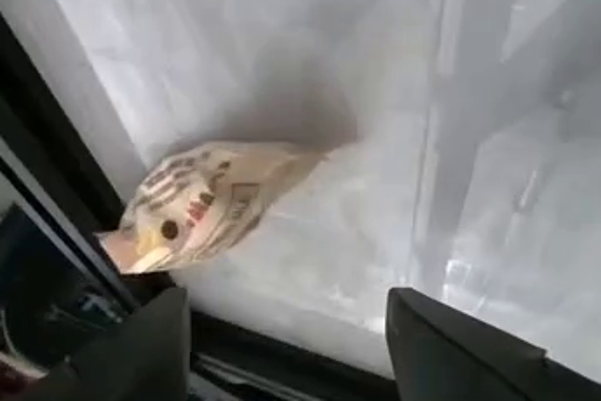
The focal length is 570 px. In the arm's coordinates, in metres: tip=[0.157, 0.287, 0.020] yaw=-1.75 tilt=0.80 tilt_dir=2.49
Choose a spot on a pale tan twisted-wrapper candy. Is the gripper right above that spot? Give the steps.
Pale tan twisted-wrapper candy: pixel (202, 206)
Spot straight below the gripper: (352, 194)
Error right in the image ~ -0.025 m
Error up in the image ~ 0.011 m (as if seen from straight overhead; perspective puts the point's pixel below the landing spot)
Image right, in the arm's axes = (cos(yaw), sin(yaw)) = (cos(-1.75), sin(-1.75)) = (-0.178, -0.984)
Image up, in the arm's axes = (-sin(yaw), cos(yaw)) = (0.984, -0.178)
Move = error right * image right + error up * image up = -0.025 * (-0.178, -0.984) + 0.011 * (0.984, -0.178) = (0.015, 0.023) m
New position = tip + move = (0.157, 0.287) + (0.015, 0.023) = (0.172, 0.310) m
Distance to move = sqrt(0.015**2 + 0.023**2) = 0.027 m
Lined up (within 0.02 m)? 0.027 >= 0.02, so no
